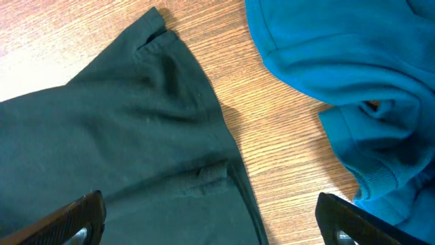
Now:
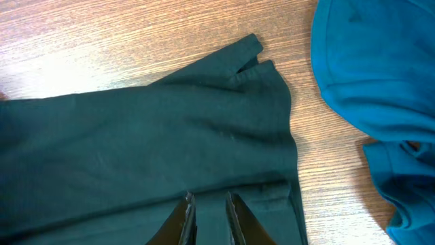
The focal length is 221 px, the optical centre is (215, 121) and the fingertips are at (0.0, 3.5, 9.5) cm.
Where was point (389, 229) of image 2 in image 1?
[356, 202]
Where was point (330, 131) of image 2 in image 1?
[281, 102]
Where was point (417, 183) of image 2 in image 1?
[379, 147]
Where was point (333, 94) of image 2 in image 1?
[276, 61]
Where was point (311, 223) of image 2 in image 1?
[274, 206]
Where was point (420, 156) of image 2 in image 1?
[381, 116]
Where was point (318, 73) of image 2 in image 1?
[257, 40]
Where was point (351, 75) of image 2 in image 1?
[294, 36]
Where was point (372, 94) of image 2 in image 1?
[321, 54]
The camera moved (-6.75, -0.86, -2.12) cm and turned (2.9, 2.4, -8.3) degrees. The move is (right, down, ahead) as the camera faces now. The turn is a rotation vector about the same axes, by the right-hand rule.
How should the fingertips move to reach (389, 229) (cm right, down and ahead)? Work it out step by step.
In image 1: (356, 202)
Lens distortion: small
Without the rotation = (356, 202) rotated by (-2.9, -2.4, 8.3) degrees = (332, 232)
Parallax in x = 332 - 389 = -57 px
Pixels from centre = 332 - 215 = 117 px
Depth = (focal length * move right - pixels from centre * move ahead) / parallax = (221 * (-6.75) - 117 * (-2.12)) / (-57) = (-1491.75 - (-248.04)) / (-57) = -1243.71 / (-57) = 21.8 cm
Right of the camera ≈ 17.4 cm
Down from the camera ≈ 10.8 cm
From the fingertips = (right, down, depth) - fingertips = (17.4, 10.8, 21.8) - (0.0, 3.5, 9.5) = (17.4, 7.3, 12.3) cm
Would the fingertips close on that exact spot? no
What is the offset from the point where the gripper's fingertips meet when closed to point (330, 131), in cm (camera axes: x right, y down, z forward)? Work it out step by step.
In image 1: (281, 102)
Lens distortion: small
Without the rotation = (281, 102) rotated by (-2.9, -2.4, 8.3) degrees = (272, 122)
Parallax in x = 272 - 330 = -58 px
Pixels from centre = 272 - 215 = 57 px
Depth = (focal length * move right - pixels from centre * move ahead) / parallax = (221 * (-6.75) - 57 * (-2.12)) / (-58) = (-1491.75 - (-120.84)) / (-58) = -1370.91 / (-58) = 23.6 cm
Right of the camera = (x - centre x) * depth / focal length = (330 - 215) * 23.6 / 221 = 12.3 cm
Down from the camera = (y - centre y) * depth / focal length = (131 - 121) * 23.6 / 221 = 1.1 cm
From the fingertips = (right, down, depth) - fingertips = (12.3, 1.1, 23.6) - (0.0, 3.5, 9.5) = (12.3, -2.4, 14.1) cm
Would the fingertips close on that exact spot? no
